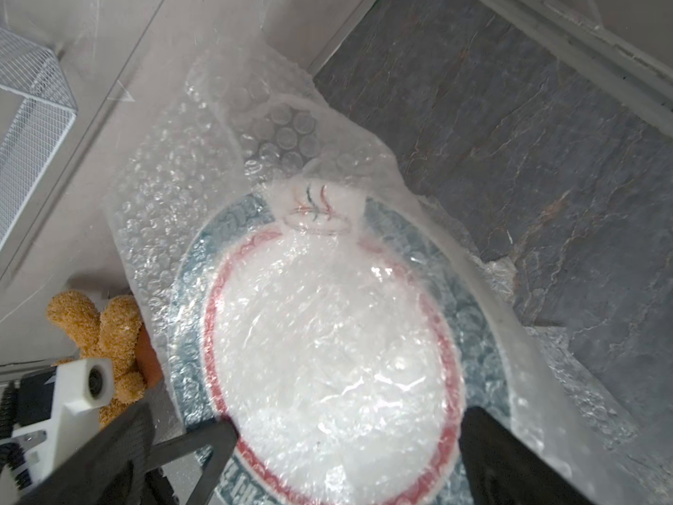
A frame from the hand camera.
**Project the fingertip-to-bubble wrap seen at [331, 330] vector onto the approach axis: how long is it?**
about 71 mm

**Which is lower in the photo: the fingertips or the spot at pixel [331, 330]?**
the fingertips

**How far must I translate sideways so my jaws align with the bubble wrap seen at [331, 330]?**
right: 9 mm

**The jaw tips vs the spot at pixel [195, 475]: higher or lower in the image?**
higher

